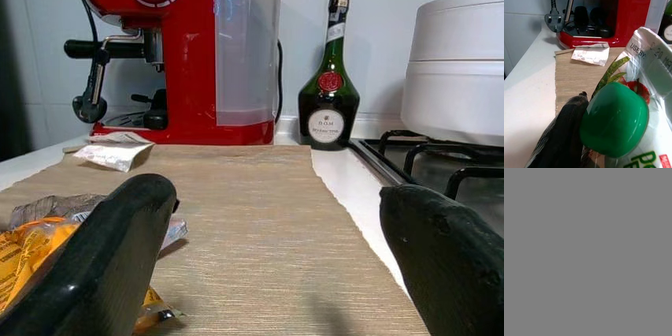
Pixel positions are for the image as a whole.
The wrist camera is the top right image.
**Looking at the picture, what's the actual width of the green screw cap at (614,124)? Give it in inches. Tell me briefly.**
Something like 1.2 inches.

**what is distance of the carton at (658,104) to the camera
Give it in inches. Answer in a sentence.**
I'd say 2.6 inches.

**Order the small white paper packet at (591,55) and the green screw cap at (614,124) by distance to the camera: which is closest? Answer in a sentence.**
The green screw cap is closer.

